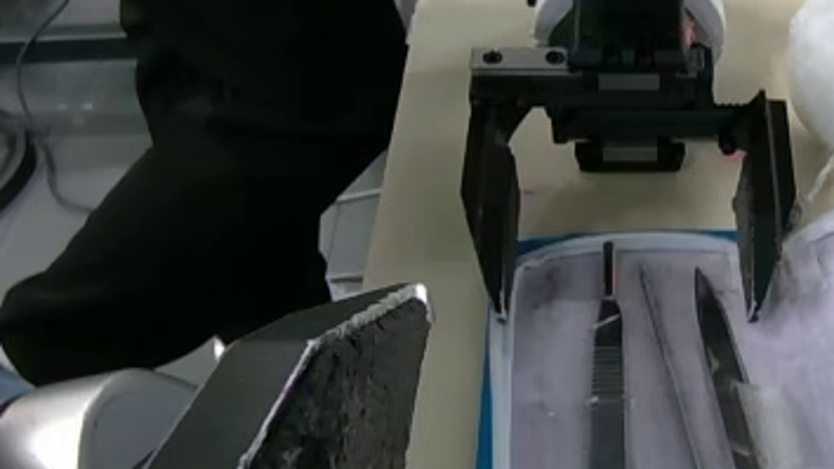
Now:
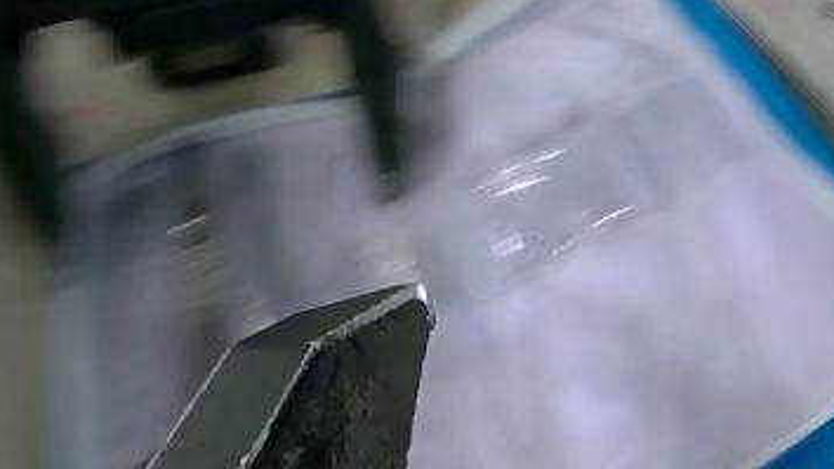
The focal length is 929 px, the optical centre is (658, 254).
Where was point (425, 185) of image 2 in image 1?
[799, 343]
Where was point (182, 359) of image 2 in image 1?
[585, 448]
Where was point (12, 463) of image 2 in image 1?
out of view
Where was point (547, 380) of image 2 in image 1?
out of view
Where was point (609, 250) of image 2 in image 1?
out of view
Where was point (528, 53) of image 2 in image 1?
out of view
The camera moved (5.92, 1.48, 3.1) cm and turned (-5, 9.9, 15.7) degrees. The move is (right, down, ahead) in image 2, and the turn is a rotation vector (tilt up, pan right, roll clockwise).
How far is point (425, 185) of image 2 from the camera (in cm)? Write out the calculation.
Match in image 1: (799, 343)
Lens distortion: small
Corrected for the turn = (799, 343) rotated by (5, -9.9, -15.7) degrees = (647, 243)
Parallax in x = 647 - 425 = 222 px
Pixels from centre = 647 - 658 = -11 px
Depth = (focal length * move right - pixels from centre * move ahead) / parallax = (929 * 5.92 - (-11) * 3.1) / 222 = (5499.68 - (-34.1)) / 222 = 5533.78 / 222 = 24.9 cm
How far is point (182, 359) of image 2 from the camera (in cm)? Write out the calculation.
Match in image 1: (585, 448)
Lens distortion: small
Corrected for the turn = (585, 448) rotated by (5, -9.9, -15.7) degrees = (469, 404)
Parallax in x = 469 - 182 = 287 px
Pixels from centre = 469 - 658 = -189 px
Depth = (focal length * move right - pixels from centre * move ahead) / parallax = (929 * 5.92 - (-189) * 3.1) / 287 = (5499.68 - (-585.9)) / 287 = 6085.58 / 287 = 21.2 cm
